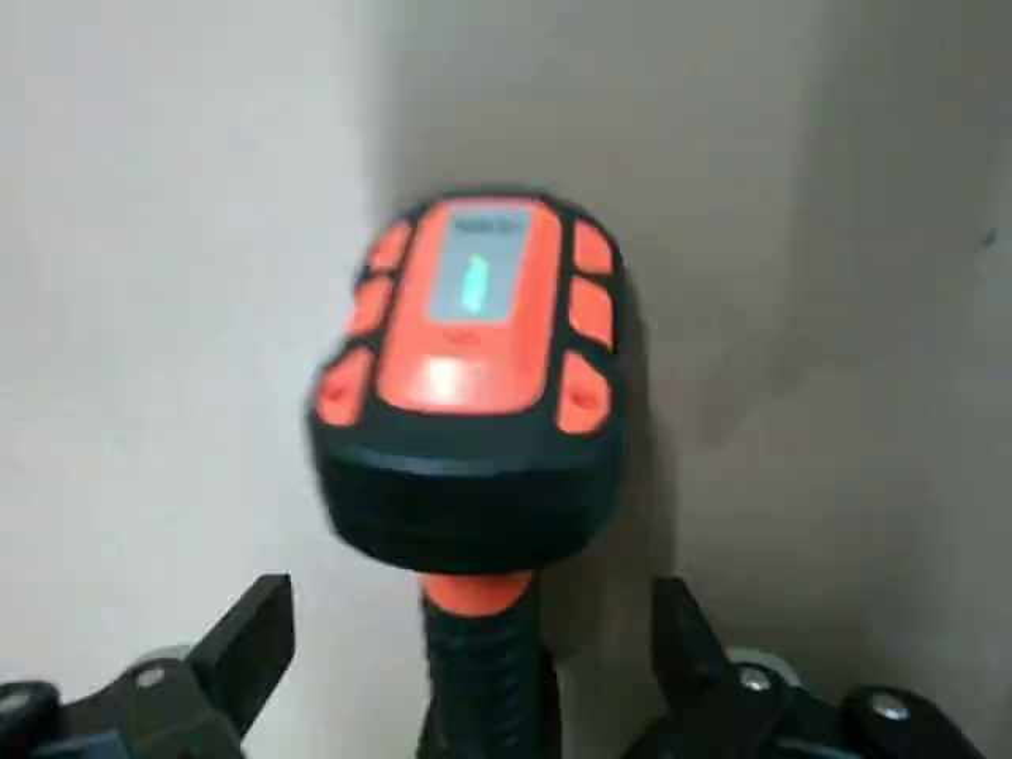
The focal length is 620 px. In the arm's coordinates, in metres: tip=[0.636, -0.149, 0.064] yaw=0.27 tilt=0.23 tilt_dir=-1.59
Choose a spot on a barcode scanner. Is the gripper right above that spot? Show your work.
Barcode scanner: pixel (467, 340)
Spot straight below the gripper: (476, 587)
Gap right in the image ≈ 0.001 m
Gap up in the image ≈ 0.069 m
Image right, in the arm's axes = (cos(yaw), sin(yaw)) = (cos(0.27), sin(0.27)) = (0.964, 0.267)
Image up, in the arm's axes = (-sin(yaw), cos(yaw)) = (-0.267, 0.964)
Move = gap right * image right + gap up * image up = 0.001 * (0.964, 0.267) + 0.069 * (-0.267, 0.964) = (-0.017, 0.067) m
Target = tip + move = (0.636, -0.149) + (-0.017, 0.067) = (0.619, -0.082) m
Distance to move = sqrt((-0.017)^2 + 0.067^2) = 0.069 m
Lined up (within 0.02 m)? 0.069 >= 0.02, so no
